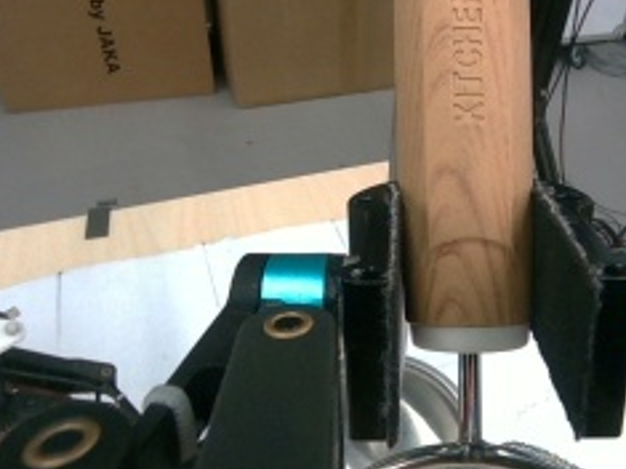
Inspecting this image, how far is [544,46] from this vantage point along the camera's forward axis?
4.349 feet

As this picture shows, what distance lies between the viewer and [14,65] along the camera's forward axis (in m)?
1.788

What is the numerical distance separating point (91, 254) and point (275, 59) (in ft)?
4.578

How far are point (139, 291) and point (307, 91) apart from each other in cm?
154.1

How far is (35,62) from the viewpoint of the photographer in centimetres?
179.5

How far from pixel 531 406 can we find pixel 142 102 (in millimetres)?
1780

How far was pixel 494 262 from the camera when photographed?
0.274 ft

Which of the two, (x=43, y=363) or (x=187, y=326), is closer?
(x=43, y=363)

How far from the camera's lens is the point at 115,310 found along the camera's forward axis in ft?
1.695

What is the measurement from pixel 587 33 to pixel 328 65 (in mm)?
1218

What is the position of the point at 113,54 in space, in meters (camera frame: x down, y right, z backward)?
(-0.543, -0.590, -1.829)

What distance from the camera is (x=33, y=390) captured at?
32.2 centimetres

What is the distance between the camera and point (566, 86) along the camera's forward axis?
83.49 inches

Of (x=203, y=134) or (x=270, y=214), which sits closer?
(x=270, y=214)

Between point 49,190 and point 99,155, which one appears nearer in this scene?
point 49,190

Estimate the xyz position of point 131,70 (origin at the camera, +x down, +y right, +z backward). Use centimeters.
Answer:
(-50.9, -55.0, -187.6)

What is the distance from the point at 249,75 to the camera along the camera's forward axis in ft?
6.144

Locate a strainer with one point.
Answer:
[464, 91]
